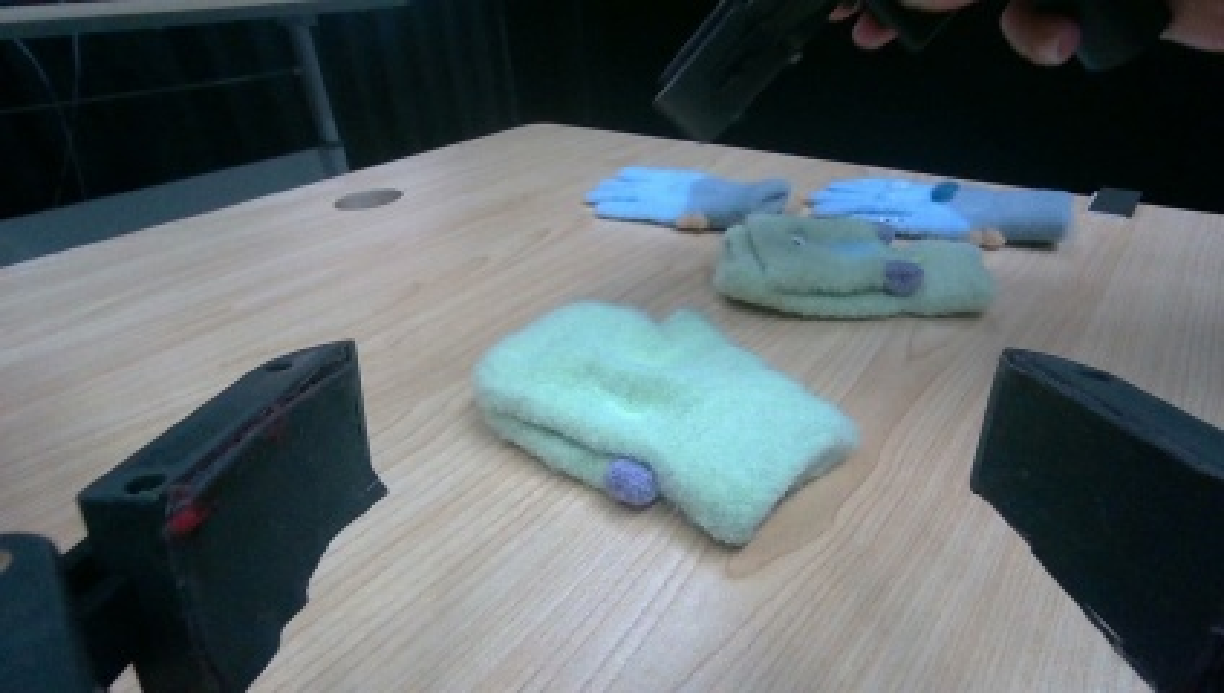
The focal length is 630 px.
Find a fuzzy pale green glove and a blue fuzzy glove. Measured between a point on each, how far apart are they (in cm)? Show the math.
Fuzzy pale green glove: at (812, 267), depth ≈ 25.9 cm
Blue fuzzy glove: at (676, 197), depth ≈ 39.0 cm
Difference in the image plane ≈ 7.3 cm
Depth difference = 39.0 - 25.9 = 13.1 cm
Total distance = √(difference in the image plane² + depth difference²) = √(7.3² + 13.1²) = 15.0 cm
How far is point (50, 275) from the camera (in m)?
0.37
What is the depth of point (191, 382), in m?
0.26
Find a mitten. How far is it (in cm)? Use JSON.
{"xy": [627, 397], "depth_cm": 20.1}
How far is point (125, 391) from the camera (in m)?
0.25
